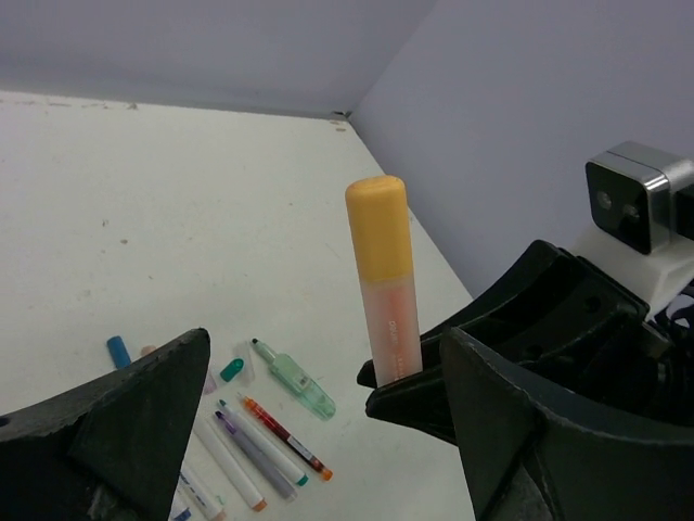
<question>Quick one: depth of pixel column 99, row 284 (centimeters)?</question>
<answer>39.2</answer>
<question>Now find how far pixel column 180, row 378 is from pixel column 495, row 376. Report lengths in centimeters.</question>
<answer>8.3</answer>
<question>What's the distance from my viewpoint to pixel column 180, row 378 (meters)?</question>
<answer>0.117</answer>
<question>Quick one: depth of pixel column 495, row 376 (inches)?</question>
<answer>3.9</answer>
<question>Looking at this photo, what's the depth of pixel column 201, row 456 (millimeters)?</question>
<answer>362</answer>
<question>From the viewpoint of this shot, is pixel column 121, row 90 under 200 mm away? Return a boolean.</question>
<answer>false</answer>
